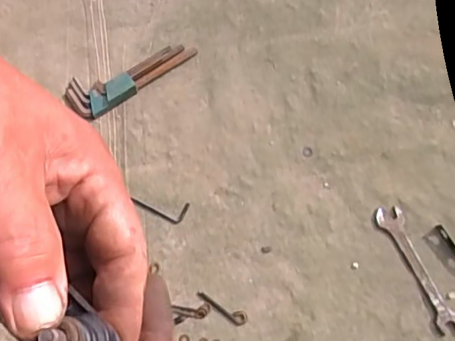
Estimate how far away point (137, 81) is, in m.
0.675
